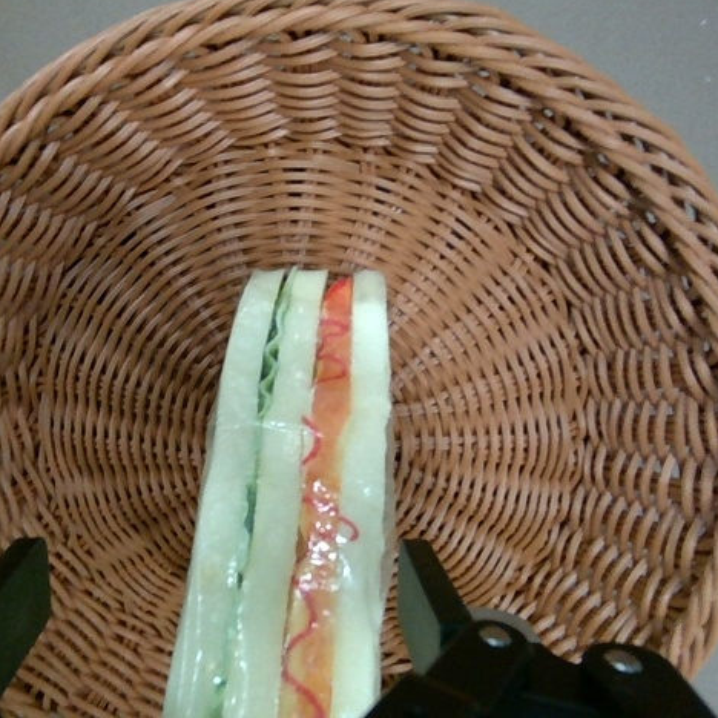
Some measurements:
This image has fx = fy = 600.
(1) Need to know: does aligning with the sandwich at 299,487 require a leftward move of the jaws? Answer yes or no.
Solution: No.
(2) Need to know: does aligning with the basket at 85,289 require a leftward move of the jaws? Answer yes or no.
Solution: Yes.
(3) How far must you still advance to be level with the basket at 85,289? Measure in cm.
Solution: ~8.0 cm.
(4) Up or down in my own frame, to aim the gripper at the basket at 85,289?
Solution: Up.
